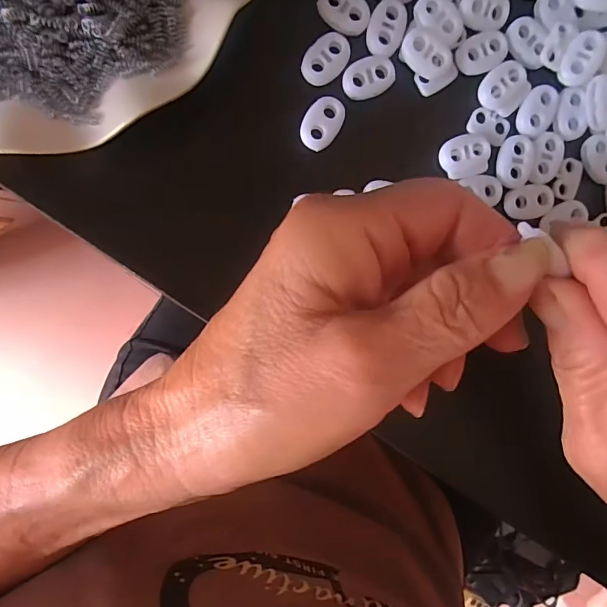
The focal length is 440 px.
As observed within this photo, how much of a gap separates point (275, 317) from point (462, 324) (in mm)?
46

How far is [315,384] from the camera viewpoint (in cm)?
10.2

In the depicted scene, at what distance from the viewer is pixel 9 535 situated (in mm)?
137

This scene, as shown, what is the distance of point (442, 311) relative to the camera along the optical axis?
0.349ft

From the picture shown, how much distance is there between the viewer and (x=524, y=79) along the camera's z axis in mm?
191

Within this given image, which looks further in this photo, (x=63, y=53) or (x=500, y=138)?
(x=500, y=138)

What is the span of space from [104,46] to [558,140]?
0.622ft

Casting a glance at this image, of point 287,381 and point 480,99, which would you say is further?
point 480,99

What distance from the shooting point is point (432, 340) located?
105 mm

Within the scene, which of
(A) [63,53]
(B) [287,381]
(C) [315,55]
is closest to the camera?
(B) [287,381]

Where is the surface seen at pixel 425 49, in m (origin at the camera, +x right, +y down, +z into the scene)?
(0.051, -0.106, 0.182)

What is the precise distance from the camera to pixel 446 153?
0.630 ft

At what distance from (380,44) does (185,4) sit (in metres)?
0.080

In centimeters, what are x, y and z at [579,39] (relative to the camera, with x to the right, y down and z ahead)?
(11.7, -11.2, 18.6)

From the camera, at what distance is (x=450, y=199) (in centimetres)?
12.3

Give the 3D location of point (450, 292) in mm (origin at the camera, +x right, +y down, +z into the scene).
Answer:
(37, -3, 109)

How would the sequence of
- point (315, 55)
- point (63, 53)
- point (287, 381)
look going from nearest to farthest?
point (287, 381) < point (63, 53) < point (315, 55)

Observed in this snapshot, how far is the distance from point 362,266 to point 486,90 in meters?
0.134

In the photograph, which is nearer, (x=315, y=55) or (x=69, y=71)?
(x=69, y=71)

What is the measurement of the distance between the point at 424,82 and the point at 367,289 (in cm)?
12.6

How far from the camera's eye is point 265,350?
109mm

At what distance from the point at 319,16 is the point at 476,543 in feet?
2.318

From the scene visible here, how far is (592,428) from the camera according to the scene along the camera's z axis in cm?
12.7
